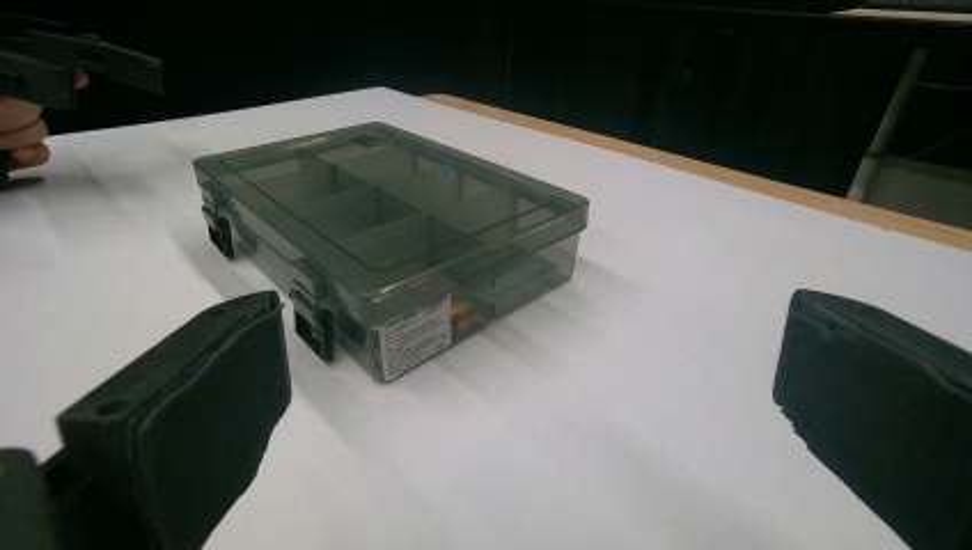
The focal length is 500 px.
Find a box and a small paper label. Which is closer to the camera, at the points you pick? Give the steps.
Box: at (393, 230), depth ≈ 23.3 cm
Small paper label: at (416, 342), depth ≈ 20.5 cm
Depths: 20.5 < 23.3
Closer to the camera: small paper label
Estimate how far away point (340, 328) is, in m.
0.209
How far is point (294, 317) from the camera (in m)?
0.223
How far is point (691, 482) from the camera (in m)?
0.169
